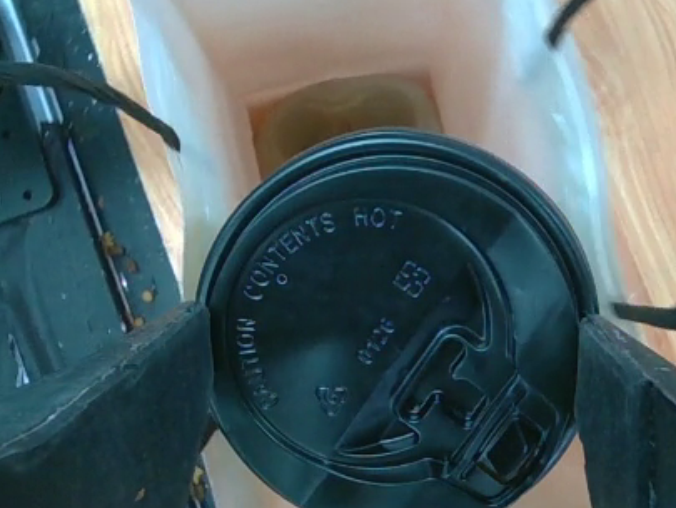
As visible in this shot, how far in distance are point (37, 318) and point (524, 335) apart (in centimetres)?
38.0

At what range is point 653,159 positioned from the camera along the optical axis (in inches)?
17.55

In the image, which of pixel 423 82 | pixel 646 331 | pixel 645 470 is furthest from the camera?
pixel 646 331

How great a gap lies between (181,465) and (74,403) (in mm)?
40

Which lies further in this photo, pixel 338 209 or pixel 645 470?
pixel 338 209

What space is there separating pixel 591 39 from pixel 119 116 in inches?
12.28

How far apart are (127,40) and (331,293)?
376mm

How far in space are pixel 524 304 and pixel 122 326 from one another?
0.356 meters

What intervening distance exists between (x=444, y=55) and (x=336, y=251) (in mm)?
218

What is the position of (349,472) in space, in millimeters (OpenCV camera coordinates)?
(3, 45, 149)

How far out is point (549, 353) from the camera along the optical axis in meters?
0.138

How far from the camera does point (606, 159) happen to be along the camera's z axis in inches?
17.61

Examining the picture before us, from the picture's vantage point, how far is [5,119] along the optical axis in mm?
457

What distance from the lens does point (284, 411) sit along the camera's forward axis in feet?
0.492

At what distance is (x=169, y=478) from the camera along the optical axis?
5.02 inches

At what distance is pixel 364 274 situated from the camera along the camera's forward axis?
144 mm

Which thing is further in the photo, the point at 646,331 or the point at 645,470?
the point at 646,331

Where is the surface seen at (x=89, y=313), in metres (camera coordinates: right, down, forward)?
(-0.148, 0.035, 0.452)

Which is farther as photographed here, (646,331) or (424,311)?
(646,331)

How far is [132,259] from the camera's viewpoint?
468 mm

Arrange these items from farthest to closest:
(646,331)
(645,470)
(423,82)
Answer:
(646,331) > (423,82) > (645,470)

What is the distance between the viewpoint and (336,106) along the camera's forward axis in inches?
14.84

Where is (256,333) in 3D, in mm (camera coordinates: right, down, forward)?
(-16, 16, 149)
